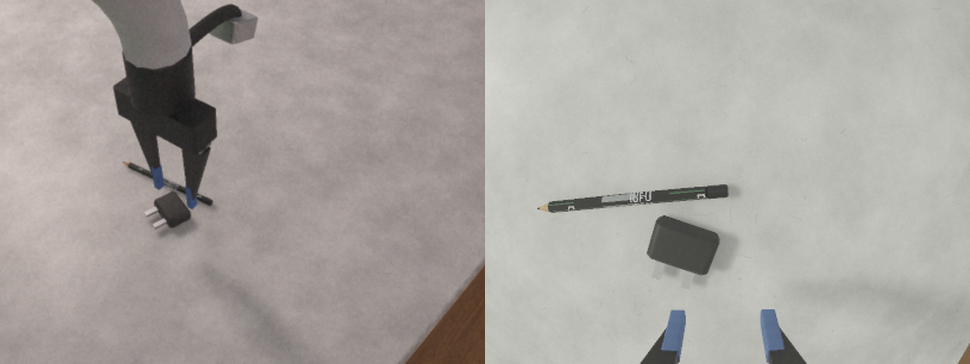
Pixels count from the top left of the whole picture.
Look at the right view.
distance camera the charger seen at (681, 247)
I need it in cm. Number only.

20.9

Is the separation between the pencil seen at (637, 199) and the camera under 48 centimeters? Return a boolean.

True

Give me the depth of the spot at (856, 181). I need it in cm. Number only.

21.5

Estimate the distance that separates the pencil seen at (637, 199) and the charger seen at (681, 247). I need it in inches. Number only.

1.7

